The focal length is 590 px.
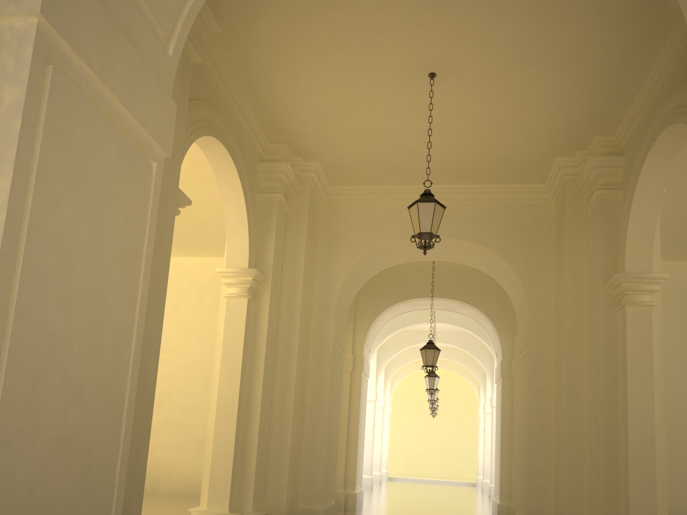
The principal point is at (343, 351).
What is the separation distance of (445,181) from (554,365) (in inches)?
155

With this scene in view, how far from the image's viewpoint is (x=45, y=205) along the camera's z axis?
304cm

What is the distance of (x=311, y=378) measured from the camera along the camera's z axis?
11144 millimetres

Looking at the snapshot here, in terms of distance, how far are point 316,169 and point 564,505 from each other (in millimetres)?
7097

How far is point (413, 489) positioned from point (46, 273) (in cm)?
2328

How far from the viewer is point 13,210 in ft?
9.23

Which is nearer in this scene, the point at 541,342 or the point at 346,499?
the point at 541,342

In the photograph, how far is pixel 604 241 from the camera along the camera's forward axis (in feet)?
29.4

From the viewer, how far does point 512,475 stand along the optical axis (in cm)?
1455

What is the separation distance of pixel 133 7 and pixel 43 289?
203cm

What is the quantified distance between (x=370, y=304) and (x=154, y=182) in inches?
468

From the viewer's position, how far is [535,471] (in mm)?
10238

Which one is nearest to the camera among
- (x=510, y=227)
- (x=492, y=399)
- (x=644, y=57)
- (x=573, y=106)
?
(x=644, y=57)

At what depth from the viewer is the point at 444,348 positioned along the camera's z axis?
2827 centimetres

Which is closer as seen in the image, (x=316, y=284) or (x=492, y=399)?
(x=316, y=284)

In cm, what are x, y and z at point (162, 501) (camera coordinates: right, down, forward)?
(-435, 363, 1415)

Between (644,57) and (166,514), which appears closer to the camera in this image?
(644,57)

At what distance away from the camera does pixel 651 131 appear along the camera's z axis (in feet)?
24.9

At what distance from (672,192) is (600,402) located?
5118 mm

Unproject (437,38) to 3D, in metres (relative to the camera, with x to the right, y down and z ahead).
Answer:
(1.16, -3.86, 7.24)

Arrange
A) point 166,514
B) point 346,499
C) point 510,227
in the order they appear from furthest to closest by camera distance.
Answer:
1. point 346,499
2. point 166,514
3. point 510,227

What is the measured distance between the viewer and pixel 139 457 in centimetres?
562

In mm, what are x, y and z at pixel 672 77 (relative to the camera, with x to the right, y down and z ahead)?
(3993, -3323, 7128)
